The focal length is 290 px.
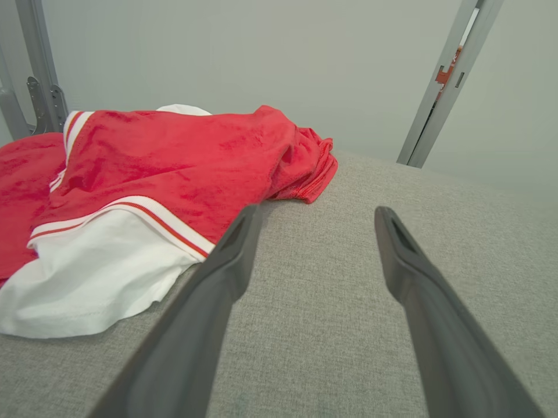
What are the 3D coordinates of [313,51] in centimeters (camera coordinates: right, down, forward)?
(7.9, -36.7, 64.1)

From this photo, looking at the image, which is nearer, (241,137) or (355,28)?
(241,137)

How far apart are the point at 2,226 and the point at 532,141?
97.8 centimetres

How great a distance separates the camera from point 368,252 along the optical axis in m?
0.263

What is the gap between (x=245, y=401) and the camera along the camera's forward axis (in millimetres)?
170

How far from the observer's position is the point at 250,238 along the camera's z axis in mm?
94

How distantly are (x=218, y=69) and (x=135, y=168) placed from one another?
0.542 metres

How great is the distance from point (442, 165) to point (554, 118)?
0.280 metres

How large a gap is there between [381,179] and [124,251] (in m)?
0.315

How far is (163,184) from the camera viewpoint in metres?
0.238

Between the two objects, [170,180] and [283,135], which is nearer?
[170,180]

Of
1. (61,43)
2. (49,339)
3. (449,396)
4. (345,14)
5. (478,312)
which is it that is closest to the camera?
(449,396)

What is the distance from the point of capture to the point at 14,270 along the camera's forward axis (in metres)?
0.211

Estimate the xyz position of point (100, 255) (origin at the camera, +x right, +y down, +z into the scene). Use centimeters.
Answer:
(-11.4, 3.0, 19.2)

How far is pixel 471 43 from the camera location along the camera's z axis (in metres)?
0.564

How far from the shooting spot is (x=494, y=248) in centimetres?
29.1

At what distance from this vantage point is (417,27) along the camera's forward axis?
1.869 feet

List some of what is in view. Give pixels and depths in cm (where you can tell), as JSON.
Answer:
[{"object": "striped band", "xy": [163, 218]}, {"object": "rumpled red hem", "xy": [308, 168], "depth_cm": 31.4}, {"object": "white panel", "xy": [88, 278], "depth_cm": 18.6}]
